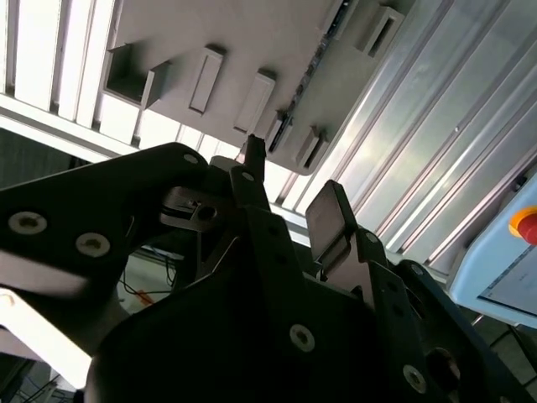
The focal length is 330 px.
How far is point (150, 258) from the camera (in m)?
1.322
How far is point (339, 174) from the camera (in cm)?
34.2
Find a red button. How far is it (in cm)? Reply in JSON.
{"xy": [526, 228], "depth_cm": 31.0}
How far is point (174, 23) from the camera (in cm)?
26.7
